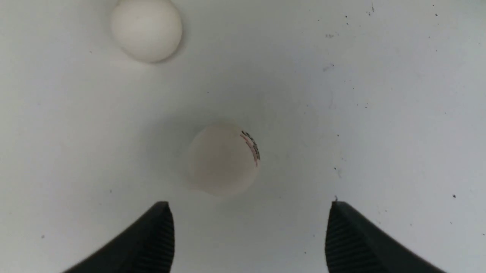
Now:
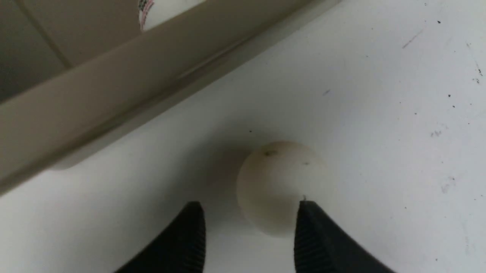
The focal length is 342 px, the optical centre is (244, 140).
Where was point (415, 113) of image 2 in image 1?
[319, 21]
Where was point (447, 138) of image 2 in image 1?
[337, 41]
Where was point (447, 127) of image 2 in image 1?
[339, 35]
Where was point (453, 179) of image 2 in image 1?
[333, 65]
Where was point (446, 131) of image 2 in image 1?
[337, 37]
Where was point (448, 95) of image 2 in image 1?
[346, 17]
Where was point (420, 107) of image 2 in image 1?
[324, 18]
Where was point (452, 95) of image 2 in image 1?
[348, 18]
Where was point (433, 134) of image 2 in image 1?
[327, 36]
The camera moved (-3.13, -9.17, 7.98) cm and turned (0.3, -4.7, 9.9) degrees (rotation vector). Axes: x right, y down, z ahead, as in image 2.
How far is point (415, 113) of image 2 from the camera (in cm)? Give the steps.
Match in image 1: (319, 21)
Lens distortion: small
Without the rotation = (319, 21) rotated by (-0.3, 4.7, -9.9) degrees = (327, 7)
Disparity in y = 7 - 113 = -106 px
Pixels from centre = 7 - 140 = -133 px
Depth = (focal length * move down - pixels from centre * move ahead) / disparity = (342 * (-9.17) - (-133) * 7.98) / (-106) = (-3136.14 - (-1061.34)) / (-106) = -2074.8 / (-106) = 19.6 cm
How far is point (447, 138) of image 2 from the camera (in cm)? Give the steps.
Match in image 1: (337, 41)
Lens distortion: small
Without the rotation = (337, 41) rotated by (-0.3, 4.7, -9.9) degrees = (349, 23)
Disparity in y = 23 - 138 = -115 px
Pixels from centre = 23 - 140 = -117 px
Depth = (focal length * move down - pixels from centre * move ahead) / disparity = (342 * (-9.17) - (-117) * 7.98) / (-115) = (-3136.14 - (-933.66)) / (-115) = -2202.48 / (-115) = 19.2 cm
